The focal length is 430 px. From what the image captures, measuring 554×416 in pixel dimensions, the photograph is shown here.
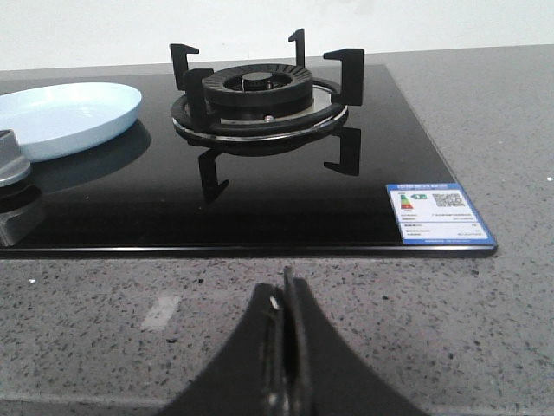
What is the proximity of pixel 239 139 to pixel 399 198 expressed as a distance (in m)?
0.153

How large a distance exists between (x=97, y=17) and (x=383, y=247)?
25.01 inches

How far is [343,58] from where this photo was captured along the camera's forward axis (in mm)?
373

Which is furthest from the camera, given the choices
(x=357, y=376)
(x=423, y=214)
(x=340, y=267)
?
(x=423, y=214)

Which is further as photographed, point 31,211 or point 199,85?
point 199,85

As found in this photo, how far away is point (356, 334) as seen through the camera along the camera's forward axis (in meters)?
0.184

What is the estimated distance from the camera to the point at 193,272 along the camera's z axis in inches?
8.89

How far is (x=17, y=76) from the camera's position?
2.199ft

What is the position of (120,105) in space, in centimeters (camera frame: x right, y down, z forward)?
(-16.0, -9.7, 44.8)

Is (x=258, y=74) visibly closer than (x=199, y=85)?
No

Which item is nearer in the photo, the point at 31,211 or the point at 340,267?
the point at 340,267

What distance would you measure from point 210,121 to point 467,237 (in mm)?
231

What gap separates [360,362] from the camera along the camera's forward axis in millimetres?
75

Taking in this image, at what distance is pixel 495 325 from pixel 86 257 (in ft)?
0.690

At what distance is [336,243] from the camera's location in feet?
0.765

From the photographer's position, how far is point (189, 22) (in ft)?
2.196

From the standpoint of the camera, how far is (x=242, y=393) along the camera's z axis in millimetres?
66

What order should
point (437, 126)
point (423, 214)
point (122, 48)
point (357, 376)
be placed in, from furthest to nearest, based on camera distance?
point (122, 48) > point (437, 126) > point (423, 214) > point (357, 376)

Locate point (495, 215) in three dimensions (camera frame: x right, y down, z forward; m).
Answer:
(0.133, 0.010, 0.257)

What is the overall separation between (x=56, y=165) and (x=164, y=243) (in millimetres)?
159

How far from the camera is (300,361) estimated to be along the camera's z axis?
2.98 inches

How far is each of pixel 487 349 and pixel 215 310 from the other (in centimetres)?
11.7

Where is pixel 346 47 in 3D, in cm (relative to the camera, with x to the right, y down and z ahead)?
(11.5, -23.8, 67.7)
